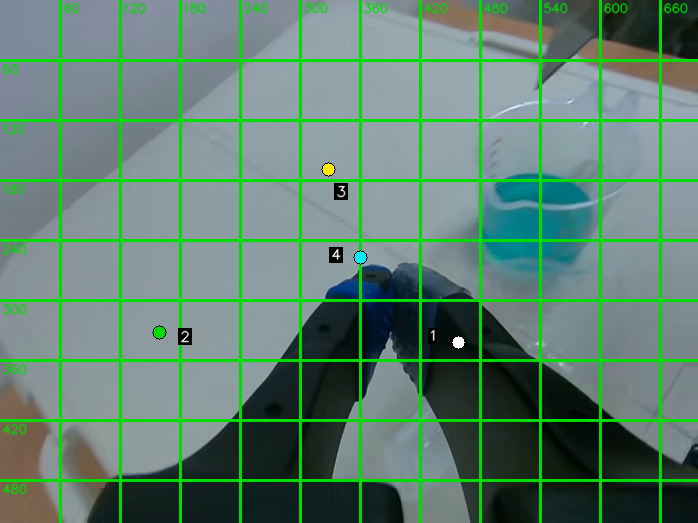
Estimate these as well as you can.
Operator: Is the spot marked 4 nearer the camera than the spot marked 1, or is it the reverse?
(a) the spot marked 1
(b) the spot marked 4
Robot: (a)
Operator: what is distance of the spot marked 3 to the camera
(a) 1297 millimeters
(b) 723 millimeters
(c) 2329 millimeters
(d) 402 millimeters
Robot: (d)
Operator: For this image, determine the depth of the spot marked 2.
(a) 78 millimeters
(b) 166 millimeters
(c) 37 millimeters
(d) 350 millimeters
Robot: (d)
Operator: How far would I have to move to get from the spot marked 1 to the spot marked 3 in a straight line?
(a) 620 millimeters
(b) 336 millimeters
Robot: (b)
